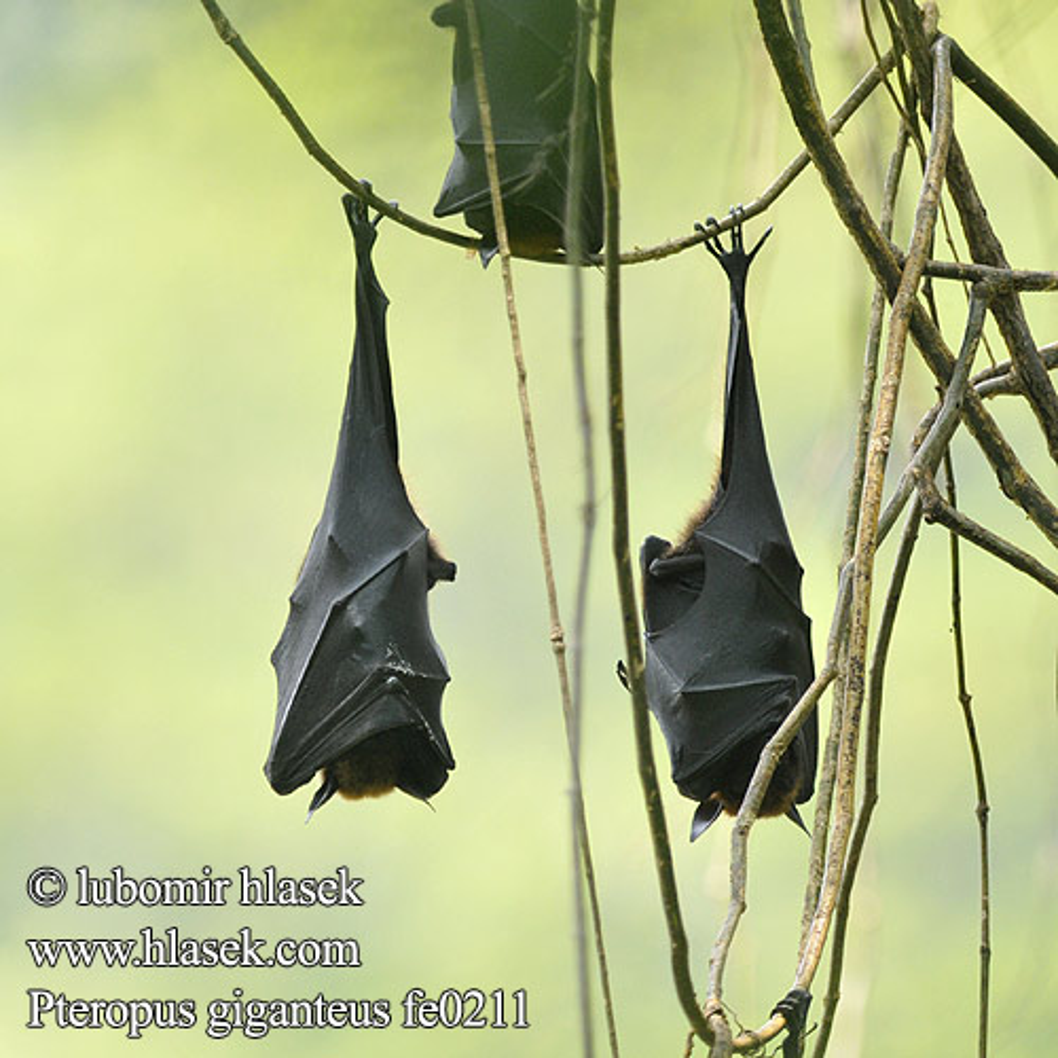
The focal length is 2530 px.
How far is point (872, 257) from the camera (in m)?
1.008
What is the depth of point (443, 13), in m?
1.243
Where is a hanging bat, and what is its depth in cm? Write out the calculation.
Location: (728, 612)
Edges: (728, 811), (737, 227)
Size in the image = sqrt((737 - 728)^2 + (811 - 227)^2) = 584 px
Actual size ≈ 32.0 cm
Depth = focal length * actual size / size in the image = 2530 * 32.0 / 584 = 138.6 cm
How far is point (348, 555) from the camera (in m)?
1.375
